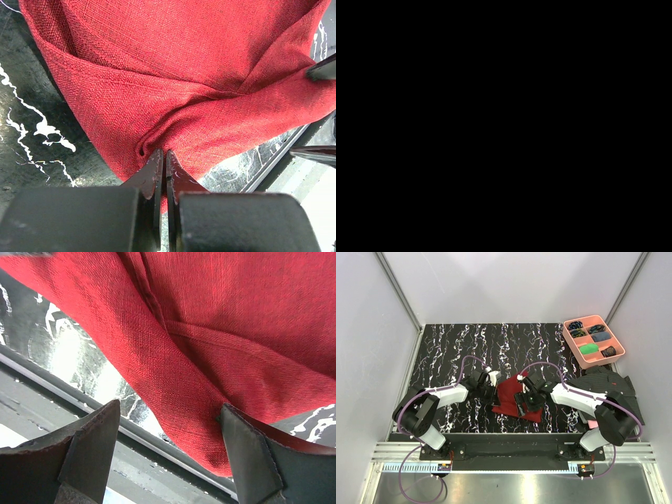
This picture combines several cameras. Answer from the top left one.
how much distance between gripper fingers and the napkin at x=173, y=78 5.5 cm
